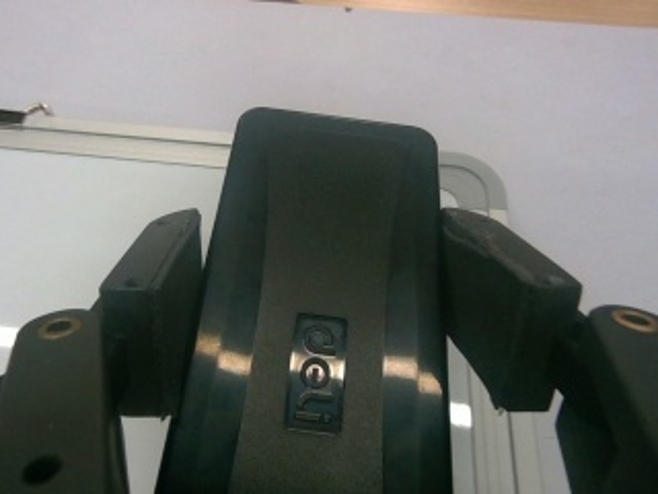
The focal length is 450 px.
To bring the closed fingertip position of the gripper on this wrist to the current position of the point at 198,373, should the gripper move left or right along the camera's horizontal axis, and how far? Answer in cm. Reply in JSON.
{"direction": "left", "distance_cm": 2.0}

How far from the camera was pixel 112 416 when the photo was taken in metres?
0.051

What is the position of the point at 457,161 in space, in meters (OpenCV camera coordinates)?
(0.051, -0.034, 0.183)

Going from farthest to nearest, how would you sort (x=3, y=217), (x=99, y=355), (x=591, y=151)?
(x=591, y=151)
(x=3, y=217)
(x=99, y=355)

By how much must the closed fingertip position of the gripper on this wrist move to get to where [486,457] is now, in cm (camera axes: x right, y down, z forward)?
(4.7, 5.4, 1.9)

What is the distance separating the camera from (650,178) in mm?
202

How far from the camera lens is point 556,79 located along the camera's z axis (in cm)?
23.0

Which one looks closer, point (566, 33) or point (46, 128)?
point (46, 128)

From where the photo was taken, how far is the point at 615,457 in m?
0.058

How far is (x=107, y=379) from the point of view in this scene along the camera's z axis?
0.184ft

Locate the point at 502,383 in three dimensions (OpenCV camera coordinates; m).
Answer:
(0.029, 0.023, 0.077)

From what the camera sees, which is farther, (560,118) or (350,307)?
(560,118)

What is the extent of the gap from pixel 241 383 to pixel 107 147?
5.66 inches

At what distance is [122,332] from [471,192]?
0.468 ft

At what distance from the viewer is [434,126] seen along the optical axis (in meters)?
0.208

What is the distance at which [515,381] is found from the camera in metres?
0.076

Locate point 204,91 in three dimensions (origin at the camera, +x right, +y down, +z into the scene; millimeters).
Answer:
(-60, -74, 209)

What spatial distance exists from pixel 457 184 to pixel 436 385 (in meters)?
0.115

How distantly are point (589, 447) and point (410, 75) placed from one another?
0.194 metres

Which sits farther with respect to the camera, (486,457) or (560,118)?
(560,118)

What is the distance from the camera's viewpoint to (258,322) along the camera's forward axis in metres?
0.078

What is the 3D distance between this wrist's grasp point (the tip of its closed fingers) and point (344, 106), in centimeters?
12.2

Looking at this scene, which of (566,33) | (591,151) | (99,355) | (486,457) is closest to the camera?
(99,355)

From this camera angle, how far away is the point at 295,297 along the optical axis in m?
0.080

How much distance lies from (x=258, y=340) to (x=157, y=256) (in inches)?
0.90

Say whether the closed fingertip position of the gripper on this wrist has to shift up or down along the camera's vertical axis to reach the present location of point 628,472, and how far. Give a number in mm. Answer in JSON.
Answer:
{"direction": "down", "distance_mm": 19}
